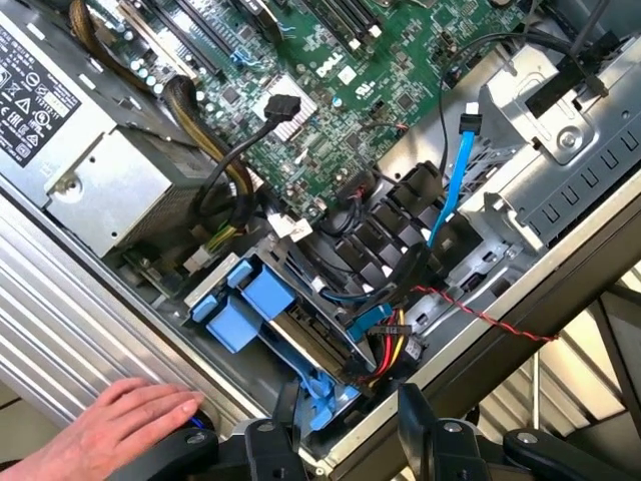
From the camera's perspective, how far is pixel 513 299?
0.234 metres

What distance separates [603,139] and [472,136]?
110mm

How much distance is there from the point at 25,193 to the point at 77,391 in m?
0.293

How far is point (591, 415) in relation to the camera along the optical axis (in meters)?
0.449

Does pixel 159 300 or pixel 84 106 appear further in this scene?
pixel 159 300

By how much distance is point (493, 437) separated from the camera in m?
0.445

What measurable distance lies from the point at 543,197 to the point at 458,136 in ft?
0.369

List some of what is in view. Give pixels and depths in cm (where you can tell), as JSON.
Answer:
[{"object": "disk", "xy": [305, 341], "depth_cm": 25.5}, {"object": "blue data cable", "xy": [457, 175]}]

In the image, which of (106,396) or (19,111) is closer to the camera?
(19,111)

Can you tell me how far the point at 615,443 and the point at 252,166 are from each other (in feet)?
1.652

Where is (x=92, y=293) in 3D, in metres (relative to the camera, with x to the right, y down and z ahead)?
(-0.238, 0.050, 0.409)

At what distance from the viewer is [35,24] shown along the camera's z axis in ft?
0.801

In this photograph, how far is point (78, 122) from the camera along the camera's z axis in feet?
0.707

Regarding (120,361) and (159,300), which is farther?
(120,361)

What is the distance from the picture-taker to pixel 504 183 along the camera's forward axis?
0.967 feet

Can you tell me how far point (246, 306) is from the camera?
260mm

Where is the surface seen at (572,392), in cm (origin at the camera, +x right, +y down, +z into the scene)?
(28.7, 16.7, 44.2)

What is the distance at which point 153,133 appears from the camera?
0.881 feet
